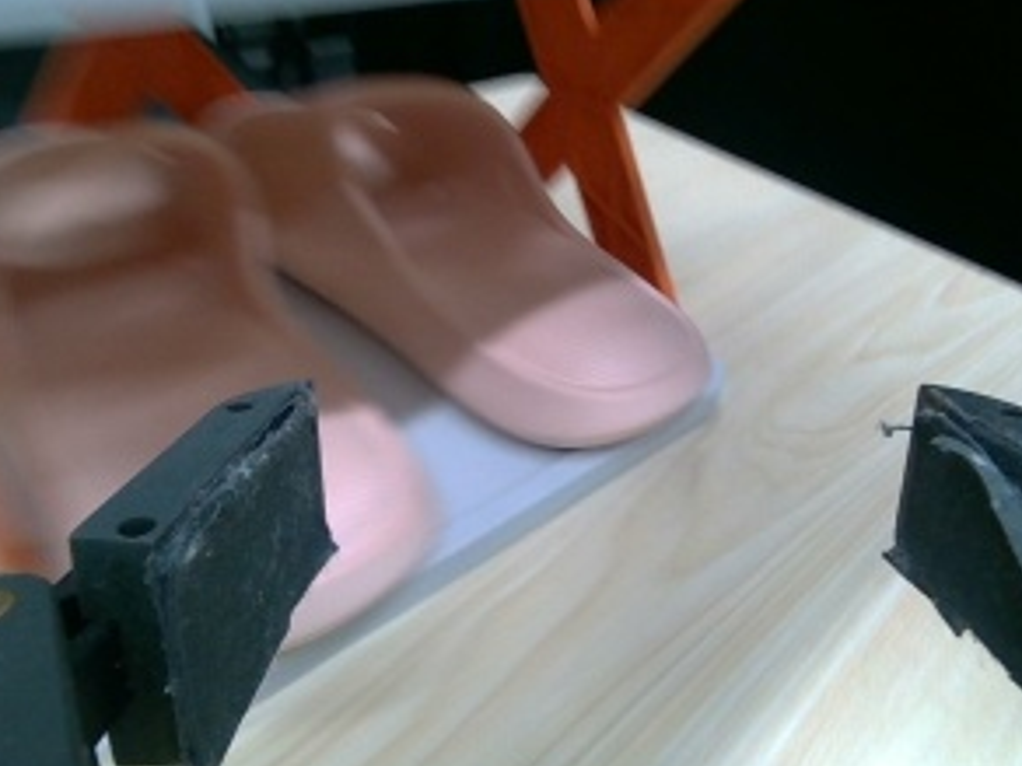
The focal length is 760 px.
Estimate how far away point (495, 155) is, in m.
0.315
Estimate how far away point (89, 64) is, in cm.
30.7
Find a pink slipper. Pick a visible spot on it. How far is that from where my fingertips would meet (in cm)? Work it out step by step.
Where the fingertips would meet: pixel (614, 438), depth ≈ 11.4 cm
Pink slipper: pixel (428, 239), depth ≈ 29.9 cm
Ahead = object depth - fingertip depth = 29.9 - 11.4 = 18.5 cm
Right of the fingertips ≈ -5.7 cm
Down from the fingertips ≈ -6.6 cm
Total distance = sqrt(ahead^2 + right^2 + down^2) = sqrt(18.5^2 + (-5.7)^2 + (-6.6)^2) = 20.5 cm
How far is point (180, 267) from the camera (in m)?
0.267
